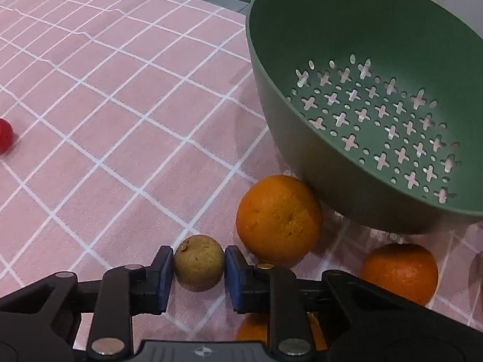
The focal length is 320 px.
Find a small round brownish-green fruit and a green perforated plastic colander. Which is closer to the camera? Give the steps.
Small round brownish-green fruit: at (199, 263), depth ≈ 13.9 cm
Green perforated plastic colander: at (290, 73), depth ≈ 22.3 cm
Compare the depths: 13.9 < 22.3
Closer to the camera: small round brownish-green fruit
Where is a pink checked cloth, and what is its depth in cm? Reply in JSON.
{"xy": [81, 73], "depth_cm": 25.5}
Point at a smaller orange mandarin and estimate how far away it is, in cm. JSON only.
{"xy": [400, 273], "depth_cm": 12.3}
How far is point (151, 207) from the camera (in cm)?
19.0
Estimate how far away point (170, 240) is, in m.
0.179
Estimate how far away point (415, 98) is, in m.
0.221
